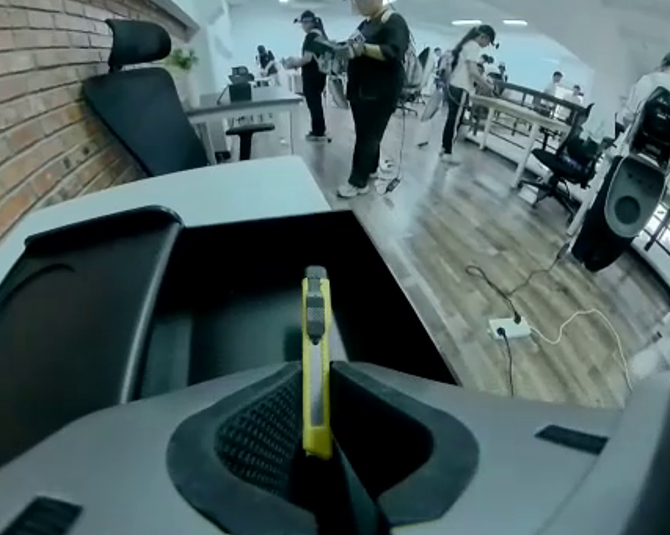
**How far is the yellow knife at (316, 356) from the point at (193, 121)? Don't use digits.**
one hundred forty-seven centimetres

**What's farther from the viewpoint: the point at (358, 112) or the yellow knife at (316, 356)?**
the point at (358, 112)

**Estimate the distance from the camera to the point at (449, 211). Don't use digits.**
one hundred sixty-six centimetres

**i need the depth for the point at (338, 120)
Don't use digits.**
three hundred fifty-two centimetres

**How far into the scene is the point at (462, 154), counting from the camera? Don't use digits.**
two hundred fifty-seven centimetres

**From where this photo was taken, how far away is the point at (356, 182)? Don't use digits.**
one hundred eighty-one centimetres

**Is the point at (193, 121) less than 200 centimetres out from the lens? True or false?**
true

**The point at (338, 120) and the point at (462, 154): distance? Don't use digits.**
two hundred ten centimetres

